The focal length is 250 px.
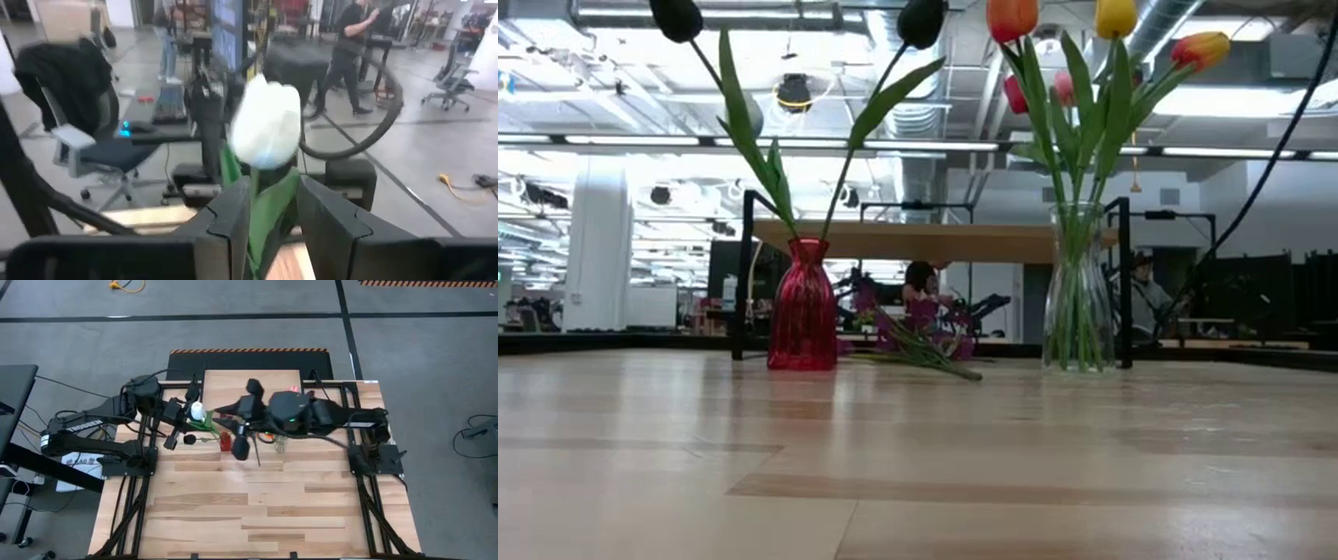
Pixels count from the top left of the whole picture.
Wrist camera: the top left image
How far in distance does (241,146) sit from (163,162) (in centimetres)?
232.8

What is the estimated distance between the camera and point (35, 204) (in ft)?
1.472

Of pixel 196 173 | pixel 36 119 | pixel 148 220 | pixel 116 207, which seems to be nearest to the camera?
pixel 196 173

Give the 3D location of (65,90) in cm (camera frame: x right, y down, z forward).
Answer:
(-102.9, -28.6, 139.4)

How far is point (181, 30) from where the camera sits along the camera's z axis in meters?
3.512

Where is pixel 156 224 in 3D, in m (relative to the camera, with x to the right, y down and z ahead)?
(-0.252, 0.225, 0.681)

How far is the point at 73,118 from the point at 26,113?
2.313m

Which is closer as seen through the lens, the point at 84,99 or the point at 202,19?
the point at 84,99

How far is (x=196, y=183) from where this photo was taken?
0.874 feet

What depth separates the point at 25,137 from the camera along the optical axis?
257.9 cm

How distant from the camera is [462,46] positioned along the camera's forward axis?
4406 mm

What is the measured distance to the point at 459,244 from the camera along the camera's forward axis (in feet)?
0.117

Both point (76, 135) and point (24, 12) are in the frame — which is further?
point (24, 12)

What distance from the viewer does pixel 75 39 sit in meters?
1.523

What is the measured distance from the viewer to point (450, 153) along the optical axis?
280.9 centimetres

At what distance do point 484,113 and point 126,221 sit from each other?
5089 millimetres

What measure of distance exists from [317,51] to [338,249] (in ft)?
0.772

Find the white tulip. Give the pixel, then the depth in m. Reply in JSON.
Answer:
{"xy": [266, 125], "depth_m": 0.132}
